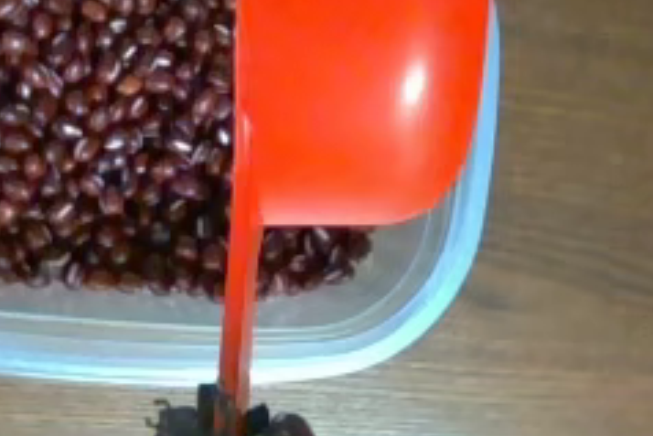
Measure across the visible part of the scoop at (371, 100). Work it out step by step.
Actual size ≈ 2.6 cm
Edge pixels: (237, 94), (476, 105)
Size in the image = √((476 - 237)² + (105 - 94)²) = 239 px
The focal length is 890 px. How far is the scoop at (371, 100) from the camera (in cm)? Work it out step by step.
Depth = focal length × actual size / size in the image = 890 × 2.6 / 239 = 9.7 cm
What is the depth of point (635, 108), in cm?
30.3
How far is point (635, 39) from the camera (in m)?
0.30
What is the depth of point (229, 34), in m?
0.23
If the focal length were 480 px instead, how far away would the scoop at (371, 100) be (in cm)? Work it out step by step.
Depth = focal length × actual size / size in the image = 480 × 2.6 / 239 = 5.2 cm
